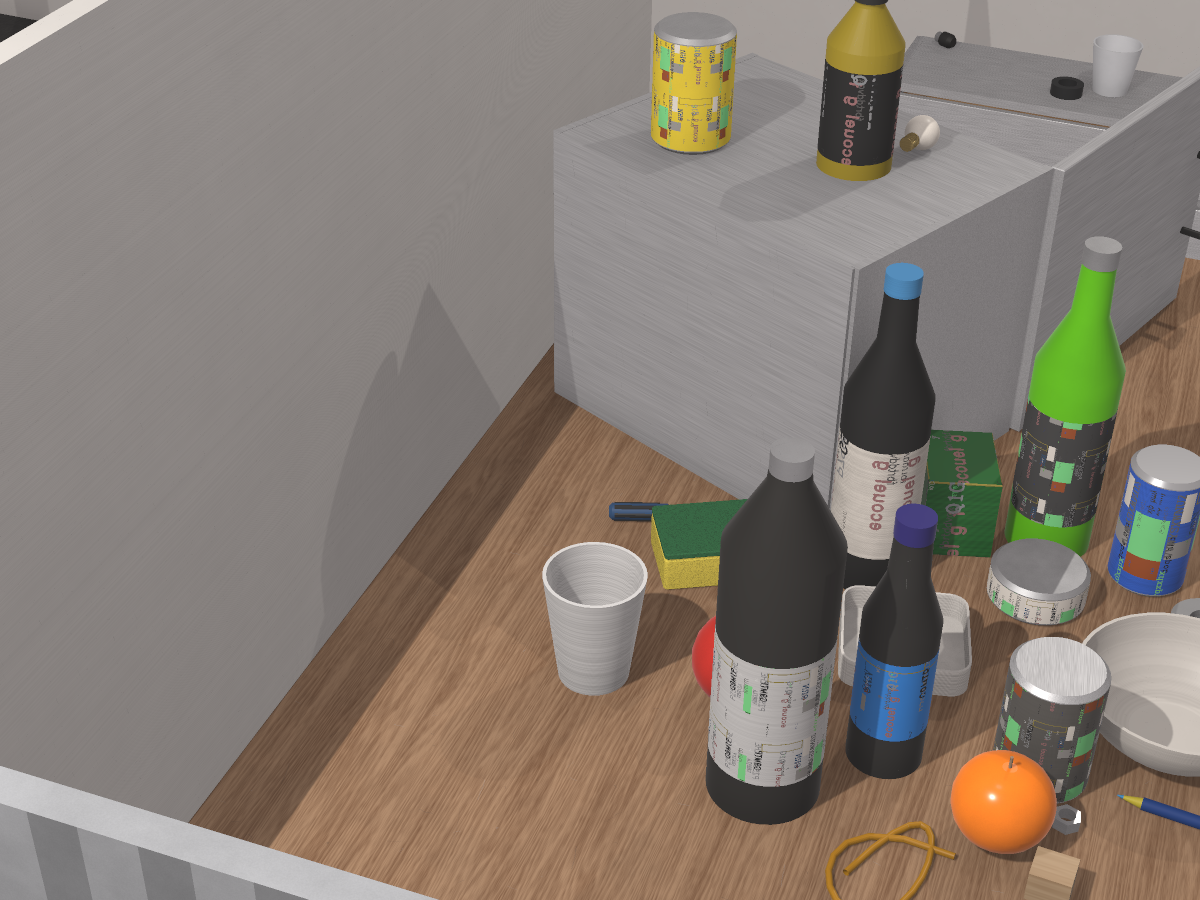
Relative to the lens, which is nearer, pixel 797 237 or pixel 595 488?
pixel 797 237

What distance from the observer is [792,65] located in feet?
12.705

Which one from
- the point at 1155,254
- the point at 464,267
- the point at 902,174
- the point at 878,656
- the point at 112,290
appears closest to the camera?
the point at 112,290

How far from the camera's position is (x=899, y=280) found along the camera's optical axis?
141.0 cm

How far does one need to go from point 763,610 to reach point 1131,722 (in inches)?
15.32

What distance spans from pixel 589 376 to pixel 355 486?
0.278m

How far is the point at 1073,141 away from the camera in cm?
288.0

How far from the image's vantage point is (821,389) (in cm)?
153.6

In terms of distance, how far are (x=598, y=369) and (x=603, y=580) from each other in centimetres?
34.6

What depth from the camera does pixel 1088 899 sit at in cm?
128.2

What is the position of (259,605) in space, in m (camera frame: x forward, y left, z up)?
(1.492, 0.284, -0.130)

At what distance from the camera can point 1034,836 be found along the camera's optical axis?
1.284 metres

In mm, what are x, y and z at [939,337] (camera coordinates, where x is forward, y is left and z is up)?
(1595, -303, 100)

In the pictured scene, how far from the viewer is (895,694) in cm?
132.9

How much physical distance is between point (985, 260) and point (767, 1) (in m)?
2.358

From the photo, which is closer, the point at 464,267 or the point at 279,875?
the point at 279,875

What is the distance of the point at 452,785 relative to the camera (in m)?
1.367

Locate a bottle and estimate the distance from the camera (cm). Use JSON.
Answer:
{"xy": [775, 644], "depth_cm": 123.7}
